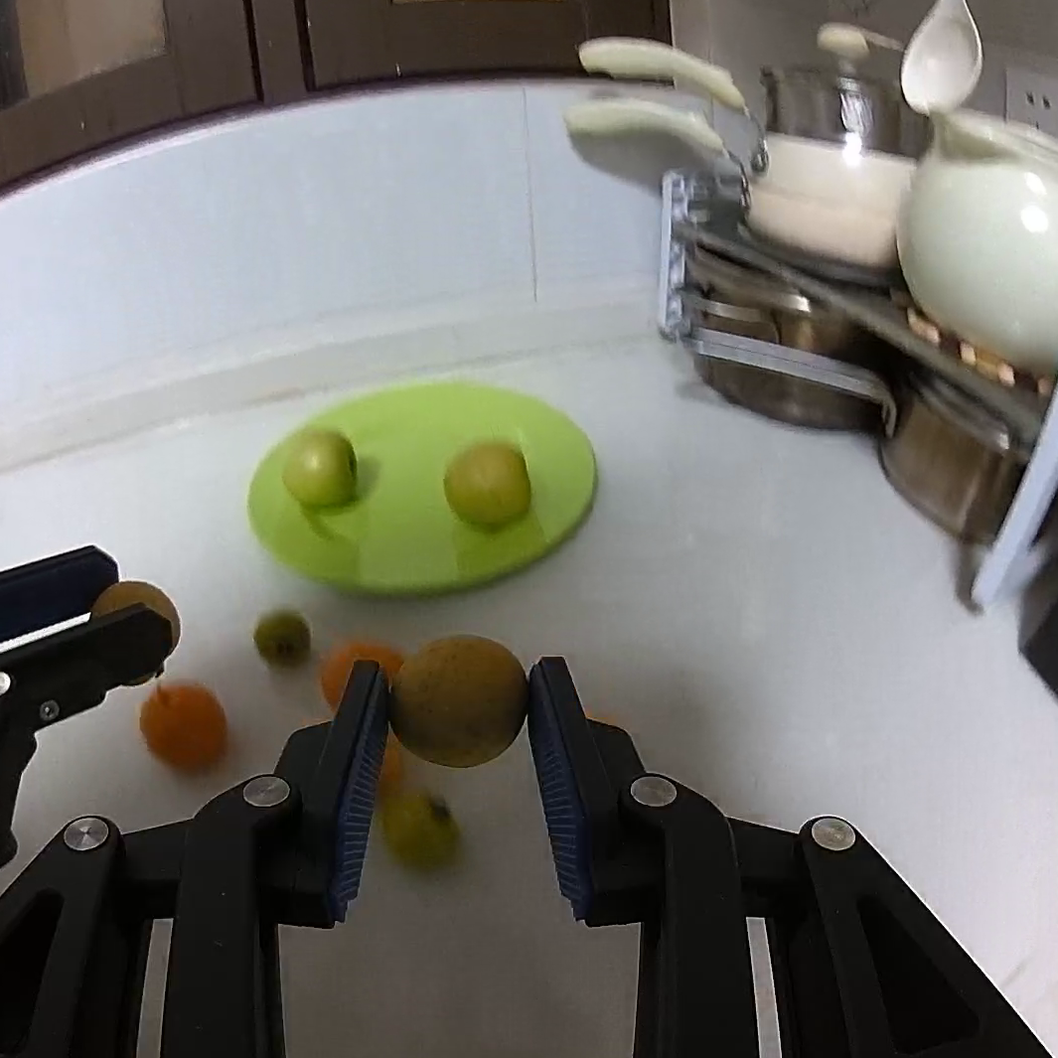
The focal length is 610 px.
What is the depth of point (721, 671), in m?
0.267
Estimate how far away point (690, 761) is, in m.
0.232
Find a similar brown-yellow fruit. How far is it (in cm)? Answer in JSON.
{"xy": [462, 699], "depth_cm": 11.1}
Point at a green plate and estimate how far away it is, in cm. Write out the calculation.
Location: (549, 443)
Edges: (246, 498), (597, 478)
Span in the image = √((597 - 246)² + (498 - 478)²) = 352 px
Actual span ≈ 22.2 cm
Depth = focal length · actual span / span in the image = 610 · 22.2 / 352 = 38.5 cm
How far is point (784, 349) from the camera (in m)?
0.385
